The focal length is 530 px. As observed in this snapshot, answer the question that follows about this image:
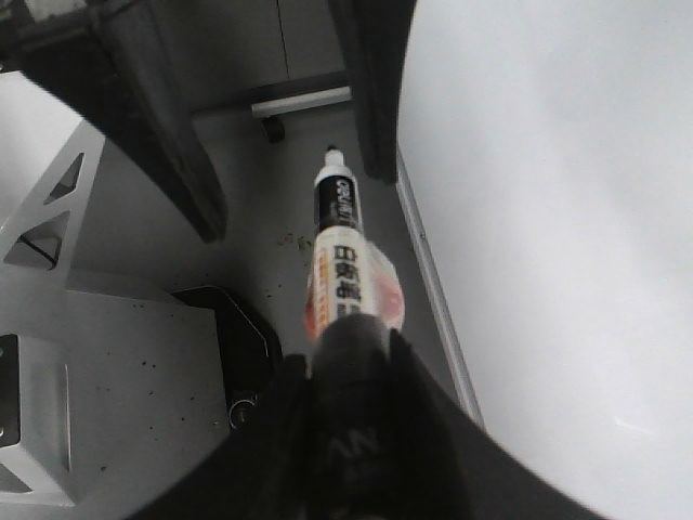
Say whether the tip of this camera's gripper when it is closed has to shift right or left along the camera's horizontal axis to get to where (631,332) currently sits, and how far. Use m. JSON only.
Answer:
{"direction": "right", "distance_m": 0.170}

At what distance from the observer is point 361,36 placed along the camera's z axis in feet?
0.462

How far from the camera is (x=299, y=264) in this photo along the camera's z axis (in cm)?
119.6

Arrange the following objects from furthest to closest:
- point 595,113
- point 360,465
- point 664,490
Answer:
point 595,113, point 664,490, point 360,465

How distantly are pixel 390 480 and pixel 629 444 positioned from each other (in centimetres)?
31.6

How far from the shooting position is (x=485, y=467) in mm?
71

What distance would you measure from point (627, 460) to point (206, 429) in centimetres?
63.3

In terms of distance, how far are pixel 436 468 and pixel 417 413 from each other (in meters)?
0.015

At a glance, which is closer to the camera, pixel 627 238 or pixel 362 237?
pixel 362 237

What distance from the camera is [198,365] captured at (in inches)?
33.20

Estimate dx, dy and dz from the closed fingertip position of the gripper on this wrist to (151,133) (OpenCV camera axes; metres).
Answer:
(-0.055, -0.063, 0.028)

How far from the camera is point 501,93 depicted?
404 millimetres

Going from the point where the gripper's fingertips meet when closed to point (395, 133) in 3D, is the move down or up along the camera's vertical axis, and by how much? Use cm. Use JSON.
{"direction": "up", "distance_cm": 6.7}

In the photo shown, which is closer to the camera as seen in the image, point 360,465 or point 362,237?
point 360,465

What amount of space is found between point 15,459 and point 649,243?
434mm

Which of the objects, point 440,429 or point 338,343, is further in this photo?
point 338,343

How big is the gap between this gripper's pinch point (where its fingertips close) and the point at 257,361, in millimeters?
929

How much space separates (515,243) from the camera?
39.3cm

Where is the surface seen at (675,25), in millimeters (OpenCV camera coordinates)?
(188, -126, 304)

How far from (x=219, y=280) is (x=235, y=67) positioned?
1.547 feet

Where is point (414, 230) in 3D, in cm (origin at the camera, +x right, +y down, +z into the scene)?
(6.4, -1.6, 48.1)

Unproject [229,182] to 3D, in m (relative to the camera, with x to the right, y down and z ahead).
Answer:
(-0.268, -0.153, 1.250)

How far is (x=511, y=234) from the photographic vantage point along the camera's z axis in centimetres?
39.6

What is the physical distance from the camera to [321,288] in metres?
0.142

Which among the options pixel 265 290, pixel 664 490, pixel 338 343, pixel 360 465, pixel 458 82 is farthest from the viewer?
pixel 265 290

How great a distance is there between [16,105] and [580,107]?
43.5 centimetres

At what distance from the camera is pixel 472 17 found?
428mm
